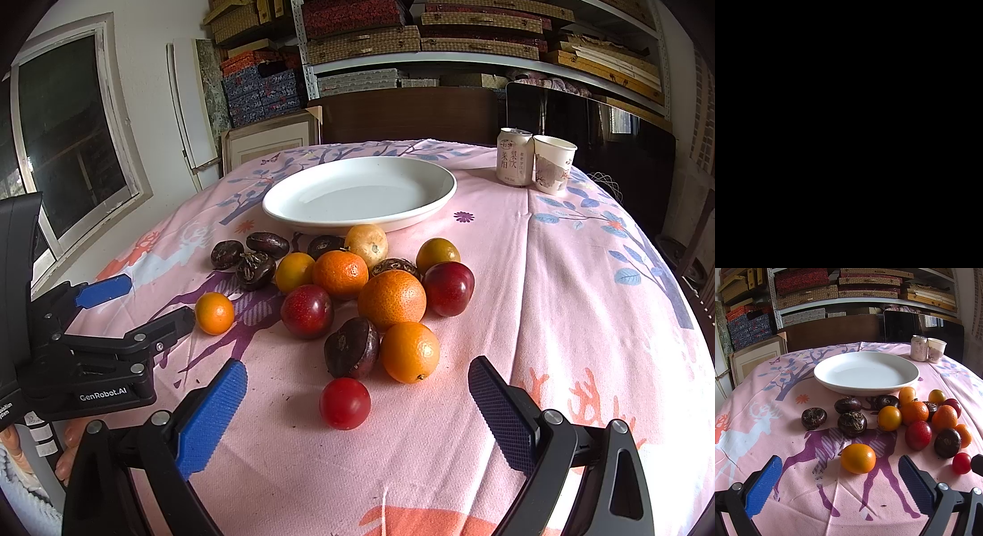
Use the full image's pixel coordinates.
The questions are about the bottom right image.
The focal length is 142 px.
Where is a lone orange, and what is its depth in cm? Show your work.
Location: (858, 458)
Edges: (840, 459), (876, 459)
Size in pixels = 876 - 840 = 36 px
Physical size ~ 4.1 cm
Distance from the camera = focal length * physical size / size in pixels = 142 * 4.1 / 36 = 16.2 cm
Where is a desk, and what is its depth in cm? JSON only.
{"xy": [737, 449], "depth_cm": 19.9}
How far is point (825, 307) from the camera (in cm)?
98.6
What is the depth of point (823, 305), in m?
0.962
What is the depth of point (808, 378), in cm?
37.0
